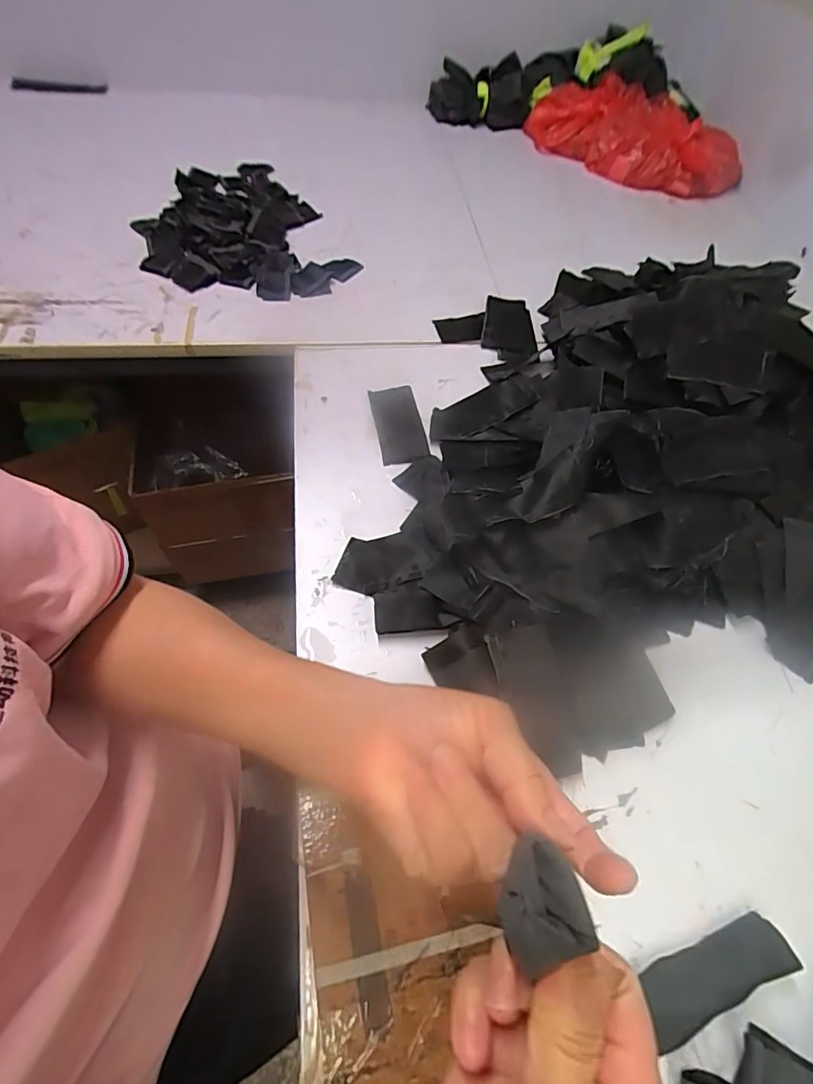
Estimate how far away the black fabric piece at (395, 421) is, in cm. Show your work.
Opposite edges: (391, 387), (408, 463)
Real size ≈ 9.0 cm
Size in pixels = √((408 − 391)² + (463 − 387)²) = 78 px
Focal length ≈ 490 px
Distance = focal length × real size / size in pixels = 490 × 9.0 / 78 = 56.5 cm
